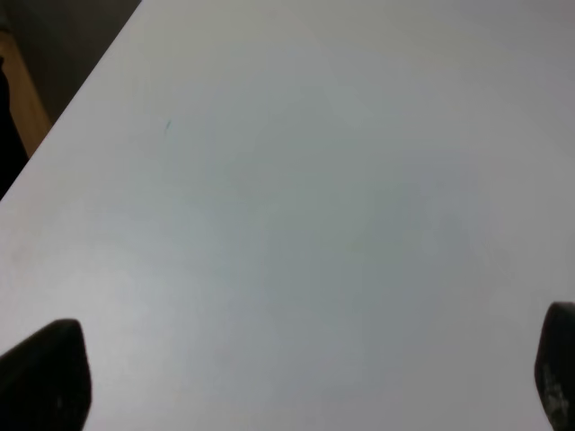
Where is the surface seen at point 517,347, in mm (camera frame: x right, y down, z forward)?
(43, 24, 104)

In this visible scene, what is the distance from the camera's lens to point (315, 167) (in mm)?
411

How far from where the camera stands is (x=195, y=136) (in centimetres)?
41.3

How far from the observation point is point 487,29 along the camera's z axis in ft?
1.668

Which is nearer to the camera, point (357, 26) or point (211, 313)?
point (211, 313)

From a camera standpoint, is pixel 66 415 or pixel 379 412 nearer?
pixel 66 415

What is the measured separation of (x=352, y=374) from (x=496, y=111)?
25.6 centimetres

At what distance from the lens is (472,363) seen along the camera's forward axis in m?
0.348

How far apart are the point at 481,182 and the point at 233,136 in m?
0.192

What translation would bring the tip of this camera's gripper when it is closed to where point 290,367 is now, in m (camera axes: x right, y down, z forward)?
(-0.004, 0.061, 0.212)

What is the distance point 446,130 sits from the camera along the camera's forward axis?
0.440 m

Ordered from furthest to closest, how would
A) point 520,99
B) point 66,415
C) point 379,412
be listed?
point 520,99
point 379,412
point 66,415

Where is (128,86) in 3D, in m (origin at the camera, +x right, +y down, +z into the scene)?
(-0.128, -0.104, 0.431)

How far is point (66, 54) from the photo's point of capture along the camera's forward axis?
3.449ft

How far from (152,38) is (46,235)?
0.197 m

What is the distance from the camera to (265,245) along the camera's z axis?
0.373 m

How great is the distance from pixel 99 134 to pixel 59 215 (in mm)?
72

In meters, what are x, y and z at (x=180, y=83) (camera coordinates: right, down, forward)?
(-0.089, -0.108, 0.438)

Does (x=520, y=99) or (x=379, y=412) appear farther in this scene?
(x=520, y=99)

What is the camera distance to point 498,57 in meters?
0.491

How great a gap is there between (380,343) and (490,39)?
12.36 inches

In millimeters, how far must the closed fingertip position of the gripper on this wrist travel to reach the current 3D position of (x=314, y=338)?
227

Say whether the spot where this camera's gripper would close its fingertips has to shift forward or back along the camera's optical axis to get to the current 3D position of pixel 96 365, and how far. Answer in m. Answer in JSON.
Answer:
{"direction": "back", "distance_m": 0.025}

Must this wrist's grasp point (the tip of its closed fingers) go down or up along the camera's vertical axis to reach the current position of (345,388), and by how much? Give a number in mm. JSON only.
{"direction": "down", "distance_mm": 73}

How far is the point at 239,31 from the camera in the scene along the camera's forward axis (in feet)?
1.558

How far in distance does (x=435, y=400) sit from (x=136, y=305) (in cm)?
19.3

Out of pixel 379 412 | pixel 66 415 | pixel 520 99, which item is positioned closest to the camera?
pixel 66 415
